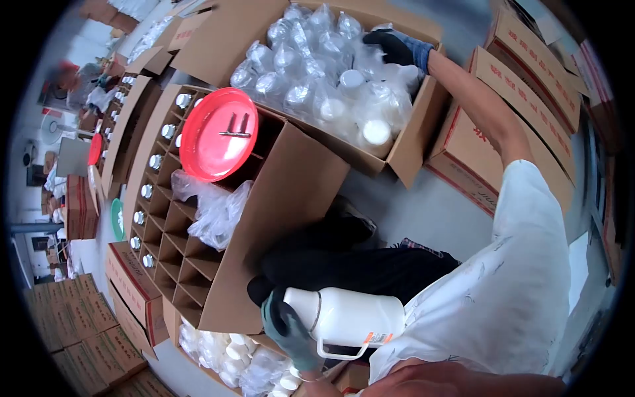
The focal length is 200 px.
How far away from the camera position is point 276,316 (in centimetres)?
29.4

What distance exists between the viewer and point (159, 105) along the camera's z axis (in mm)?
563

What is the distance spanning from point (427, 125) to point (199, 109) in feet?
2.314

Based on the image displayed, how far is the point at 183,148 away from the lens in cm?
42.2

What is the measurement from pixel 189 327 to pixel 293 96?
3.600 feet

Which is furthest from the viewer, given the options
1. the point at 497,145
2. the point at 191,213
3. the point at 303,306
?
the point at 191,213

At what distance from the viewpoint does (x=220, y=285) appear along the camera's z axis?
44.2cm

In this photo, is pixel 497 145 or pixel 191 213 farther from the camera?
pixel 191 213

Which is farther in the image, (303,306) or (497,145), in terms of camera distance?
(303,306)

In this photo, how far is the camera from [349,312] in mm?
326

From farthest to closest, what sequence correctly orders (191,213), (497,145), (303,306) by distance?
(191,213) > (303,306) > (497,145)

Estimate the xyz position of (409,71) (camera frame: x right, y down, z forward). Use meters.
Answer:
(0.304, -0.414, 0.525)

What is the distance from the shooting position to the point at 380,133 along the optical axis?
521mm

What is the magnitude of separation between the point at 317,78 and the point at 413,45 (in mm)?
360

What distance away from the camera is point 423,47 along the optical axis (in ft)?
0.807

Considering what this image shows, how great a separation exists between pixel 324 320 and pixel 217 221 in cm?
32.0

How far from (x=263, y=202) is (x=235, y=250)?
0.136 metres

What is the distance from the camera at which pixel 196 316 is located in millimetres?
447

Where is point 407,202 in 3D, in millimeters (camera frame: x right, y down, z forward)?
(350, 21, 739)

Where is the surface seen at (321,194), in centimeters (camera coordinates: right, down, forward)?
(1.0, -0.7, 50.9)

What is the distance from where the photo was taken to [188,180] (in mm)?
362

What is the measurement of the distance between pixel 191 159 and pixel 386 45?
0.514 m
